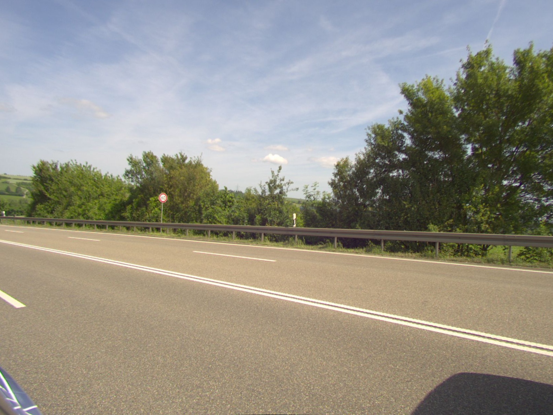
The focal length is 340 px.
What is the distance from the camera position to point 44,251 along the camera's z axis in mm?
13501

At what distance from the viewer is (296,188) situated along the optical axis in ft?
67.6

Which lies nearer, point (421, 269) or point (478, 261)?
point (421, 269)

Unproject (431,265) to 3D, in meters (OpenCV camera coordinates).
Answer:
(4.32, 1.58, 9.64)

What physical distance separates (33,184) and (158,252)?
37.1m

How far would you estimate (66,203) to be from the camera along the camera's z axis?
3628 cm

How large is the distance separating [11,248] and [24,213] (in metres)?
31.5

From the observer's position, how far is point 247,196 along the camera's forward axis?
22.7m

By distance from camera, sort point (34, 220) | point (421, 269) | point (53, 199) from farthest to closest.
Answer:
point (53, 199) → point (34, 220) → point (421, 269)

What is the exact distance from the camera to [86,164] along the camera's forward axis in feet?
143

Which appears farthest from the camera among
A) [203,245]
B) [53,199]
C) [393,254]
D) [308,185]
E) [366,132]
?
[53,199]

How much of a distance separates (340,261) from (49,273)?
25.7ft

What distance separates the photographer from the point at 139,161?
94.6 feet

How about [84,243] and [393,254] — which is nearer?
[393,254]

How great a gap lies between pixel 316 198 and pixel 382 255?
5.58 meters

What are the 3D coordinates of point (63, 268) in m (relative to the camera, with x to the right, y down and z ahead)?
(-5.88, 1.62, 9.48)

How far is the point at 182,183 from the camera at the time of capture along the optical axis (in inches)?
987

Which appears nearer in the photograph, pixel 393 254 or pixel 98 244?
pixel 393 254

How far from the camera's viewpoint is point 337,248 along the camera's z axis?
13.9 metres

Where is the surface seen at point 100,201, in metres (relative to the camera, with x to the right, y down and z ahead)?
(-17.04, -0.59, 33.29)

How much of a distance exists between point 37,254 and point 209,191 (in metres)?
14.8

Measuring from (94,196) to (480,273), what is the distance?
3408cm

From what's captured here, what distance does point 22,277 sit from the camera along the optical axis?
800 centimetres
